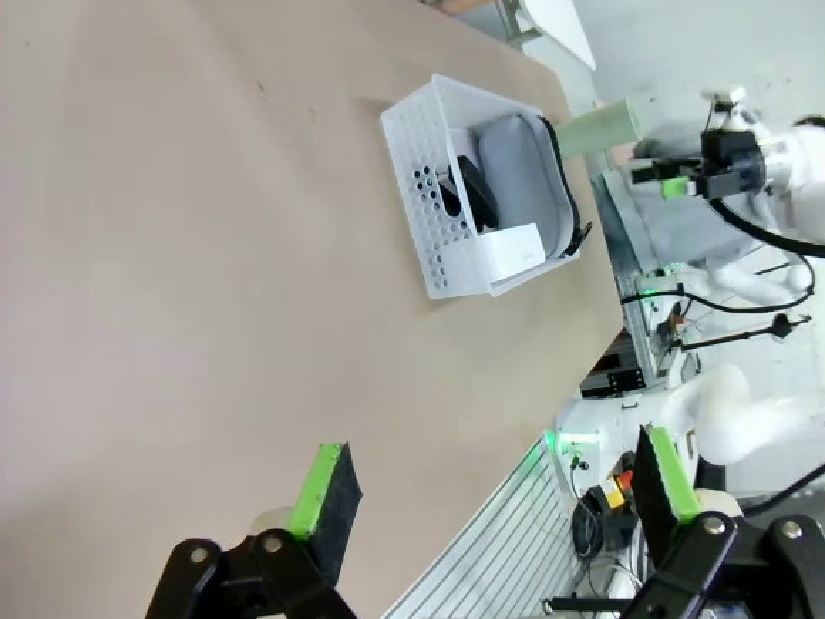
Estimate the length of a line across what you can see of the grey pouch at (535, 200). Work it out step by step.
True size ≈ 18.8 cm
Endpoints: (502, 117), (557, 256)
Size in the image = √((557 - 502)² + (256 - 117)²) = 149 px
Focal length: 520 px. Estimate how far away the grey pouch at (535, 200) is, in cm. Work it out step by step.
Depth = focal length · true size / size in the image = 520 · 18.8 / 149 = 65.6 cm
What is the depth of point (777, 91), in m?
2.307
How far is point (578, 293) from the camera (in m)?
0.871
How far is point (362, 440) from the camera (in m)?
0.392
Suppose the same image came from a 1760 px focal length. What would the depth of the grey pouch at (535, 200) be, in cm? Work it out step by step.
Depth = focal length · true size / size in the image = 1760 · 18.8 / 149 = 222.1 cm
